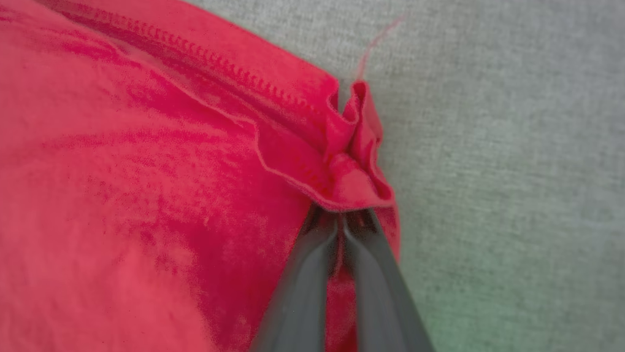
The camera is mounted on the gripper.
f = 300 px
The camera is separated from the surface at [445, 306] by 97 millimetres.
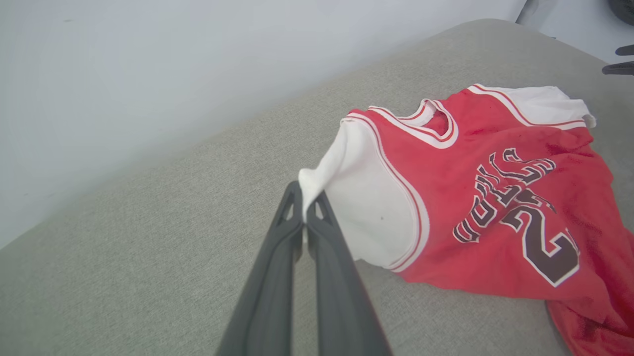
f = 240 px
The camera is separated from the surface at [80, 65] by 354 millimetres.
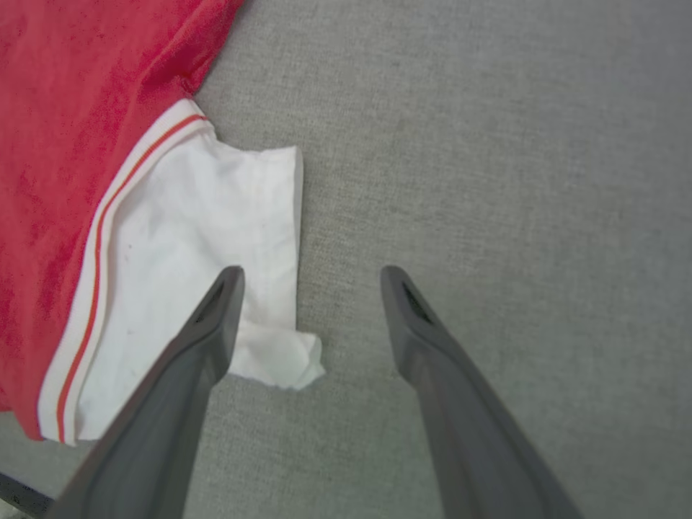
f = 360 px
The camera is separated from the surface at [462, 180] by 154 millimetres.
